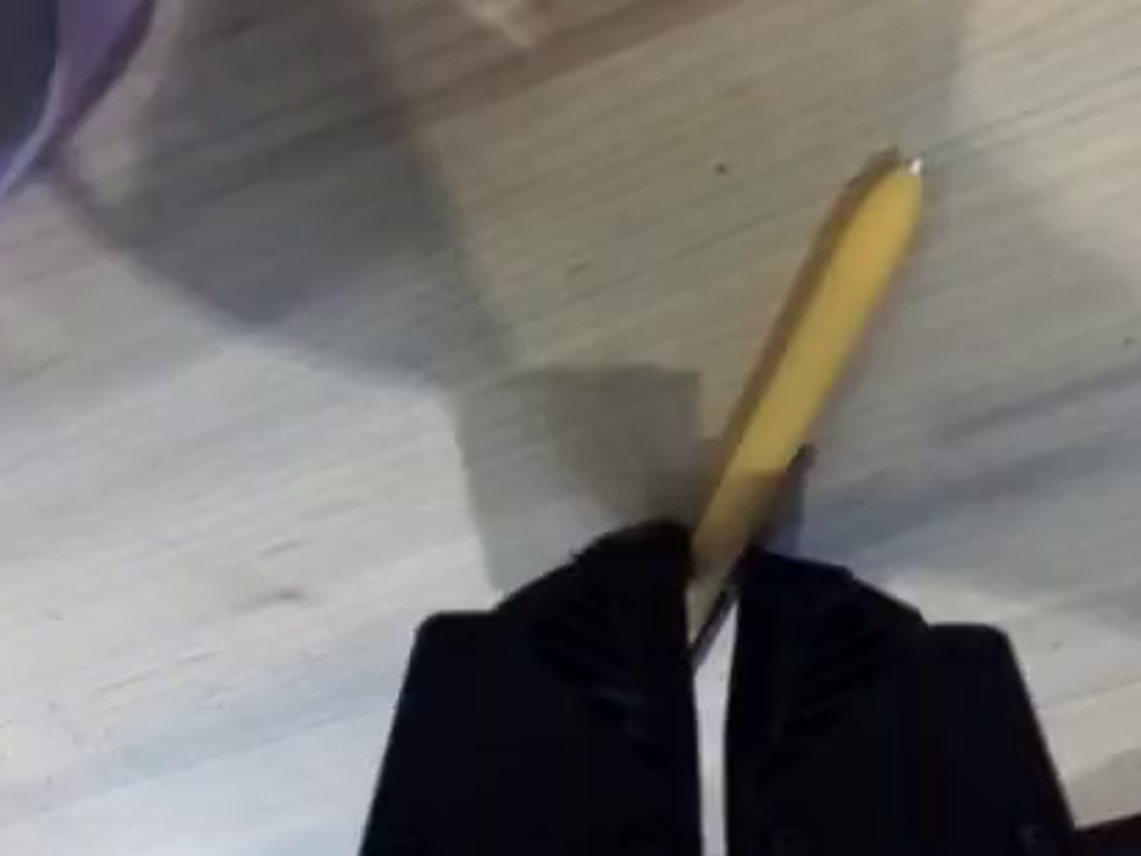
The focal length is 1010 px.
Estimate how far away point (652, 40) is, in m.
0.146
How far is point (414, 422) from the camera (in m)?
0.183
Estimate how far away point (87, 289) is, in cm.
16.2
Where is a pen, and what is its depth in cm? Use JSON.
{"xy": [804, 350], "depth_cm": 17.3}
